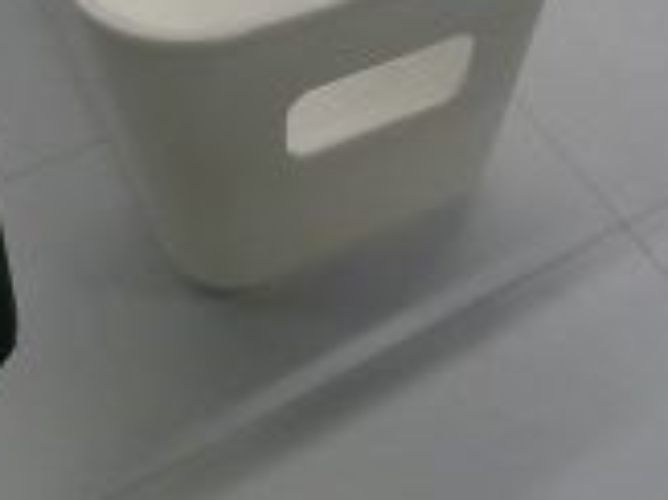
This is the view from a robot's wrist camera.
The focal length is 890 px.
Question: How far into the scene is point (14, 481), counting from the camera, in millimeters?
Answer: 198

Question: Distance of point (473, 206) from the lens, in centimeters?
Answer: 23.6

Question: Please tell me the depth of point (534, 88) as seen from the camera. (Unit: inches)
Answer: 10.1

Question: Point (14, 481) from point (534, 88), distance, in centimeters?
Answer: 17.2

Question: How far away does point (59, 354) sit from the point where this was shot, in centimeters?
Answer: 21.4

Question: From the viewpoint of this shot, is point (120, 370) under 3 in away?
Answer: Nope.

